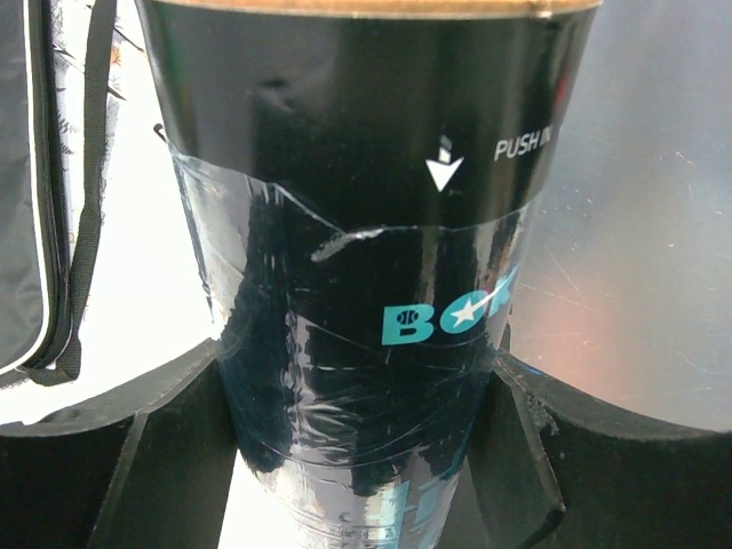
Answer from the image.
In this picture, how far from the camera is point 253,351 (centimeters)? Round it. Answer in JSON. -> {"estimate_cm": 8}
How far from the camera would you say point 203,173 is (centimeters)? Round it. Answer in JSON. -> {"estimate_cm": 7}
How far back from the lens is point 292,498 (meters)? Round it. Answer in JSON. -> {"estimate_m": 0.11}
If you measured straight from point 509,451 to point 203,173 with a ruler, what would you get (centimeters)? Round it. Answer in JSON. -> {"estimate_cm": 8}
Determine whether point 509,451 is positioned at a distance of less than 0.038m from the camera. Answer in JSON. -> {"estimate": false}
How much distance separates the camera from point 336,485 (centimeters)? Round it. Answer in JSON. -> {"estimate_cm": 10}
